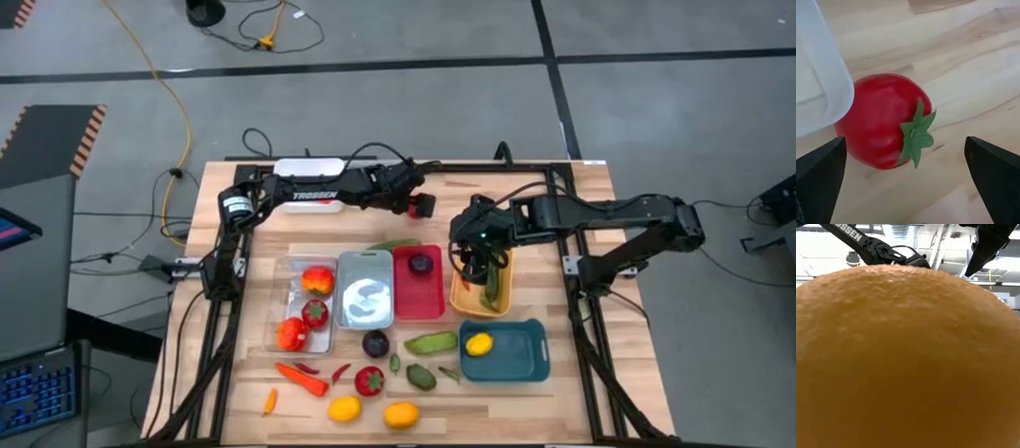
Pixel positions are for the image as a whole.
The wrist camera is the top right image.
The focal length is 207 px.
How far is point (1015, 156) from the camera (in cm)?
8.0
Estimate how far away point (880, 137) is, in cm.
12.5
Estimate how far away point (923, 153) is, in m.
0.197
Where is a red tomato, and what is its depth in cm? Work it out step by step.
Position in the image: (882, 122)
Edge pixels: (855, 158), (905, 77)
Size in the image = √((905 - 855)² + (158 - 77)²) = 95 px
Physical size ≈ 6.3 cm
Distance = focal length × physical size / size in the image = 207 × 6.3 / 95 = 13.7 cm
